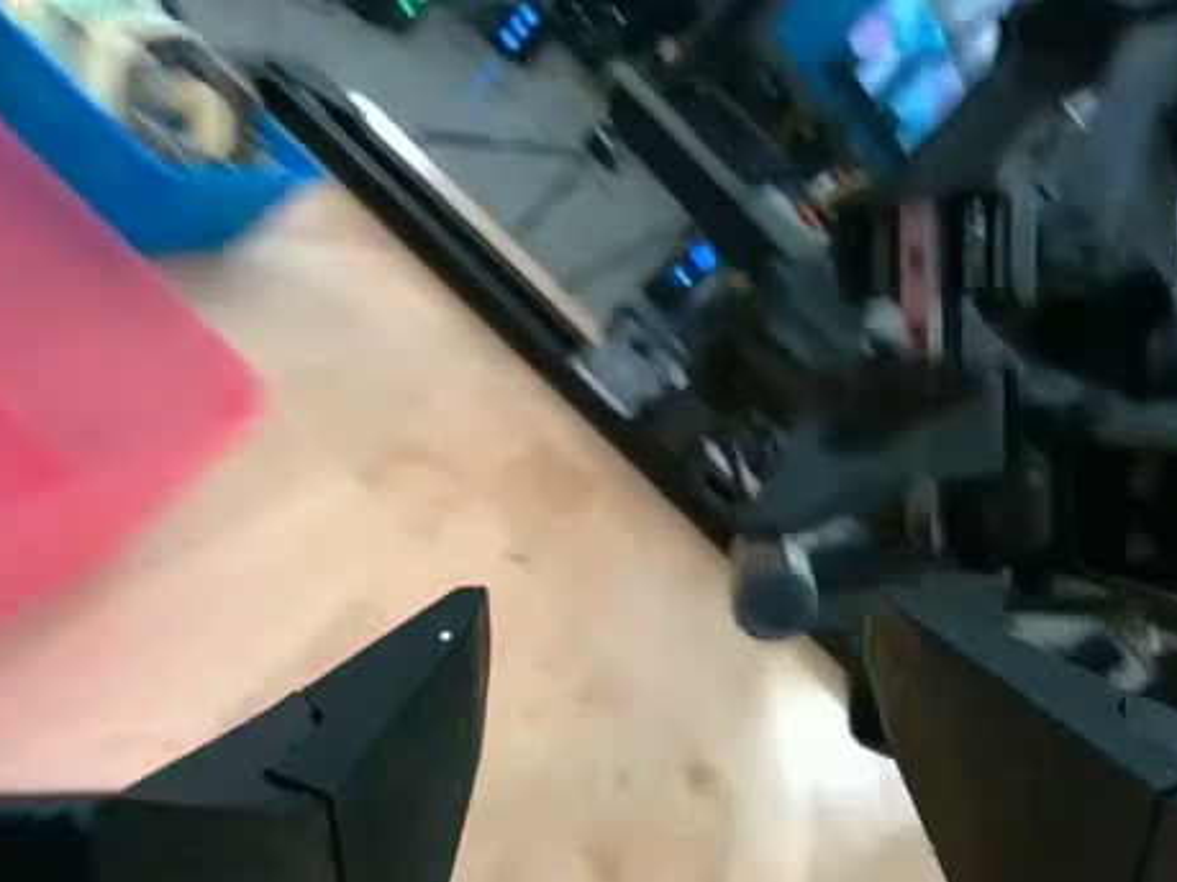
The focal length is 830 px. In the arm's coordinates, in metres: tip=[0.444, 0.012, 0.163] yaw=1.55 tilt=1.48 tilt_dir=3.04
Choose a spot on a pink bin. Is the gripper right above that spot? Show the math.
Pink bin: pixel (8, 388)
Going straight down, the gripper lands: below the image
Error right in the image ≈ -0.130 m
Error up in the image ≈ 0.153 m
Image right, in the arm's axes = (cos(yaw), sin(yaw)) = (cos(1.55), sin(1.55)) = (0.021, 1.000)
Image up, in the arm's axes = (-sin(yaw), cos(yaw)) = (-1.000, 0.021)
Move = error right * image right + error up * image up = -0.130 * (0.021, 1.000) + 0.153 * (-1.000, 0.021) = (-0.156, -0.127) m
New position = tip + move = (0.444, 0.012) + (-0.156, -0.127) = (0.288, -0.115) m
Distance to move = sqrt((-0.156)^2 + (-0.127)^2) = 0.201 m
Lined up (within 0.02 m)? 0.201 >= 0.02, so no
